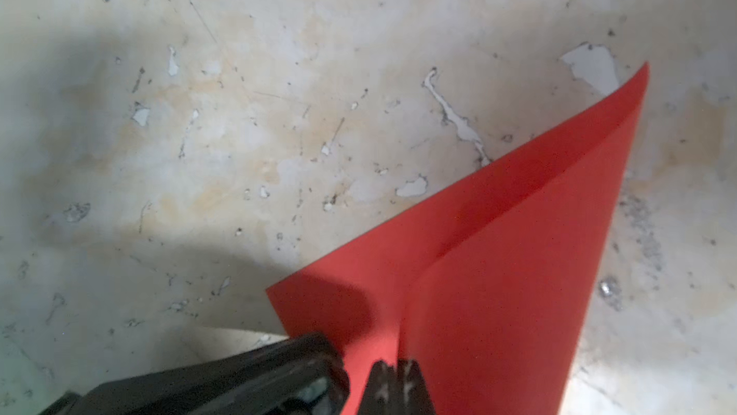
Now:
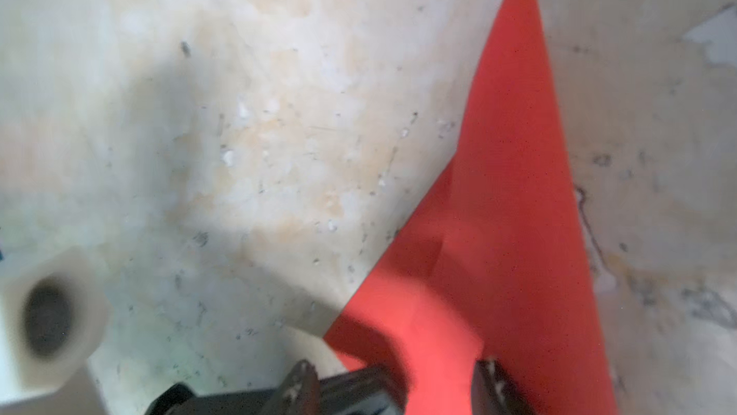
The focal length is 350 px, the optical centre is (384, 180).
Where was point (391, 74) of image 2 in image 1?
[347, 53]
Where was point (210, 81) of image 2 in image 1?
[135, 31]
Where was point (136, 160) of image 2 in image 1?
out of view
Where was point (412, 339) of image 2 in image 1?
moved
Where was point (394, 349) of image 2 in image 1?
moved
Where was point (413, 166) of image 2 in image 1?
[358, 136]
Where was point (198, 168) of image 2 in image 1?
[94, 125]
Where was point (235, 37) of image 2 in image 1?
out of view
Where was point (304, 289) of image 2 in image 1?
[219, 264]
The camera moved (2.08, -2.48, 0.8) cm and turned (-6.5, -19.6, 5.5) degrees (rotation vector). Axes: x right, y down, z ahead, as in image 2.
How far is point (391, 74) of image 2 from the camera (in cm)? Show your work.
In image 1: (347, 53)
Lens distortion: small, but non-square pixels can throw off triangulation
Estimated depth ≈ 10.4 cm
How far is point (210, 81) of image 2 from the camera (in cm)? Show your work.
In image 1: (135, 31)
Lens distortion: small, but non-square pixels can throw off triangulation
Estimated depth ≈ 14.8 cm
